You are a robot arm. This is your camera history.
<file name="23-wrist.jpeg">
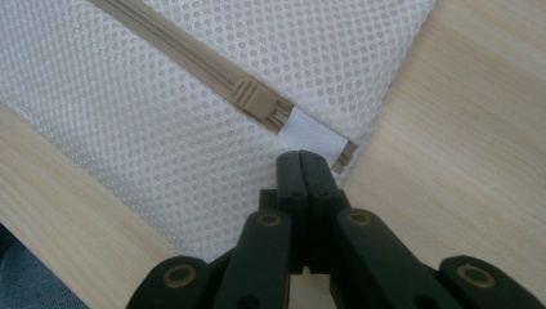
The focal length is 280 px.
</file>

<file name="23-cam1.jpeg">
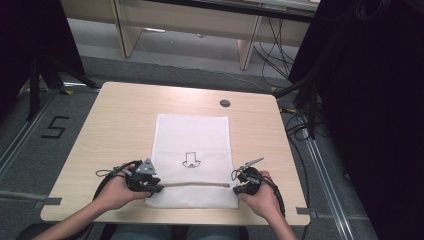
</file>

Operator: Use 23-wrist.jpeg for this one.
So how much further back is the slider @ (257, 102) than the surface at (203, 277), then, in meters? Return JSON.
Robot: {"value_m": 0.062}
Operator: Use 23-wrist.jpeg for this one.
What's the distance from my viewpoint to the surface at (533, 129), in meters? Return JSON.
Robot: {"value_m": 0.112}
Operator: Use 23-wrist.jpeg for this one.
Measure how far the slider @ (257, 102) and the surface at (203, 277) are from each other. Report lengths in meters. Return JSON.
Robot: {"value_m": 0.078}
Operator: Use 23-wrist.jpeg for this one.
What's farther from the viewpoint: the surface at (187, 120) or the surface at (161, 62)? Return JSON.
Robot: {"value": "surface at (161, 62)"}
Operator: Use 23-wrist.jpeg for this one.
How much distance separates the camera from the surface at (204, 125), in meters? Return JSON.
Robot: {"value_m": 0.109}
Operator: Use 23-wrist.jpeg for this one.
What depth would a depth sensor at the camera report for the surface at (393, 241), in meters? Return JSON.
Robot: {"value_m": 0.060}
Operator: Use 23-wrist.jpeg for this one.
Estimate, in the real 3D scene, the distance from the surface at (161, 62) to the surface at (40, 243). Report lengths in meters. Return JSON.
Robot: {"value_m": 0.101}
